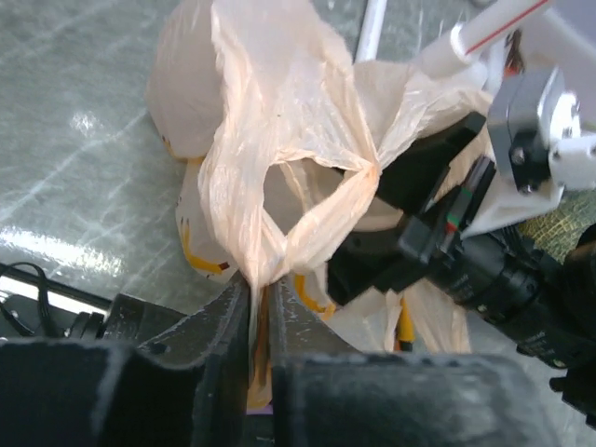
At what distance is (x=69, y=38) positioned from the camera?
1.151ft

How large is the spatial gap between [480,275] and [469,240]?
0.071ft

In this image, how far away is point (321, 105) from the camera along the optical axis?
167 millimetres

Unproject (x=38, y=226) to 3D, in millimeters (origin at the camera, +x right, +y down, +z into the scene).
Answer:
(-205, 3, 306)

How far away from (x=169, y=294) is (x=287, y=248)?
0.24m

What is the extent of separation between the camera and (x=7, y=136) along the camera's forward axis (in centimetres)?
31.0

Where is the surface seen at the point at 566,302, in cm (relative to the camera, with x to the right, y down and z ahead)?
(14.3, 4.2, 21.9)

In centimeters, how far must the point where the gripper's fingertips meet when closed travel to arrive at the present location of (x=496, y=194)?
13.3

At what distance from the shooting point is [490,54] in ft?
1.29

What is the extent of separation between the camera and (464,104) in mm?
255

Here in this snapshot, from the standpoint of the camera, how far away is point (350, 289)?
0.26 meters

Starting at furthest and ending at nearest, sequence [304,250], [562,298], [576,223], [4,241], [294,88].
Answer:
1. [576,223]
2. [4,241]
3. [562,298]
4. [294,88]
5. [304,250]

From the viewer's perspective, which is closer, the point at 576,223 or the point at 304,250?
the point at 304,250

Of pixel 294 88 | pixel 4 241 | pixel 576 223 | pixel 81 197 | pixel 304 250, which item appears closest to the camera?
pixel 304 250

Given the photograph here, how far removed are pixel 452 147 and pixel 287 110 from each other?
13.6cm

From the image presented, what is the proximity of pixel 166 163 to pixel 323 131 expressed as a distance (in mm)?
245

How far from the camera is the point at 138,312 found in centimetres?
20.6

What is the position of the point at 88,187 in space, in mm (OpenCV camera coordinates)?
(-177, -30, 331)

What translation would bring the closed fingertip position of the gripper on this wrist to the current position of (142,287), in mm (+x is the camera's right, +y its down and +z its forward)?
(-118, 36, 185)

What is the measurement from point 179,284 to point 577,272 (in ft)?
0.94

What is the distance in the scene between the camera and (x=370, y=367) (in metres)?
0.04

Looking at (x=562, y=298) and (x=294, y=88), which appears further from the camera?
(x=562, y=298)

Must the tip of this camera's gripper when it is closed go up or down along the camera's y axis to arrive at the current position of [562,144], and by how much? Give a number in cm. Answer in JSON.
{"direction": "up", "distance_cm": 5.2}

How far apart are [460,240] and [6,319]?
30.9 centimetres

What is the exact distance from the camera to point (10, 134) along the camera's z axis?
0.31 meters

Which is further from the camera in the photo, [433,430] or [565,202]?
[565,202]

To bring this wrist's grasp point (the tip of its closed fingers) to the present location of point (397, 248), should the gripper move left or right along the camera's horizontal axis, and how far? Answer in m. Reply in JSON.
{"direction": "right", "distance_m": 0.062}
